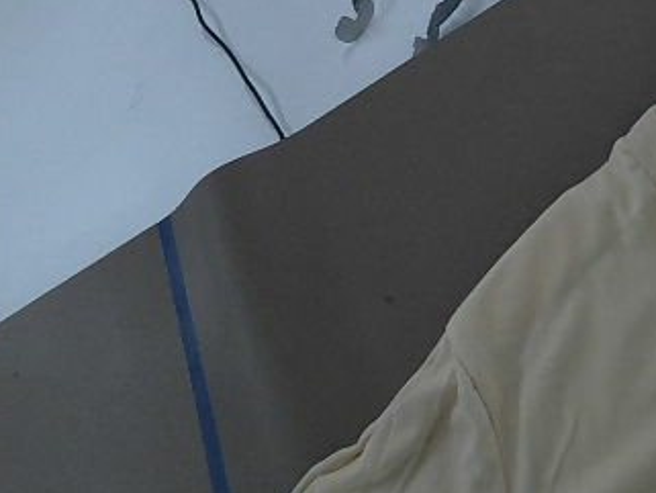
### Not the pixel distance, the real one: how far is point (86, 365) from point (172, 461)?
9.2 cm

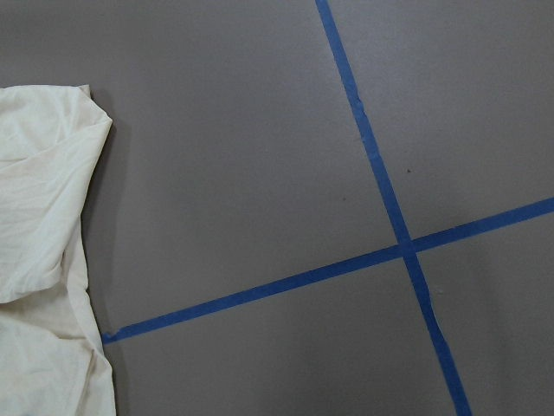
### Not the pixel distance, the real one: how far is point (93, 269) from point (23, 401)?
12.9 cm

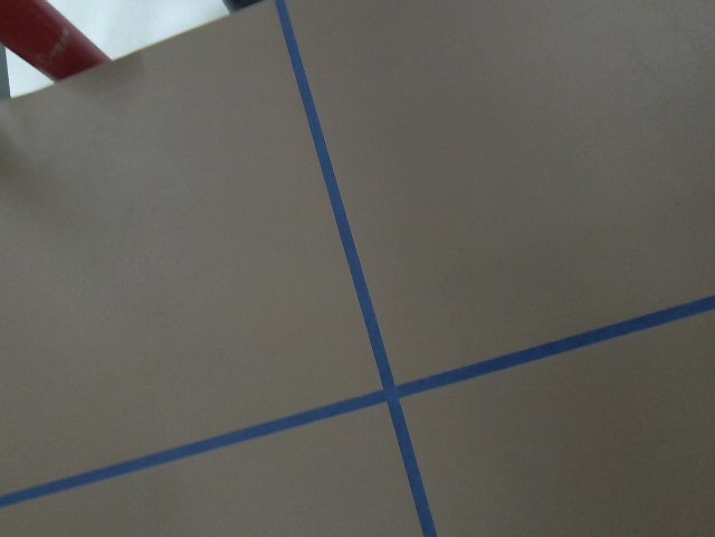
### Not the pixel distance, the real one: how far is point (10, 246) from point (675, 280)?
59.3 cm

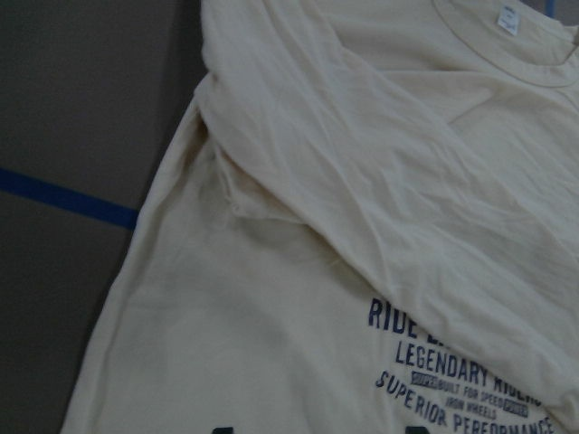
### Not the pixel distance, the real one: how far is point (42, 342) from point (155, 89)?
13.5 cm

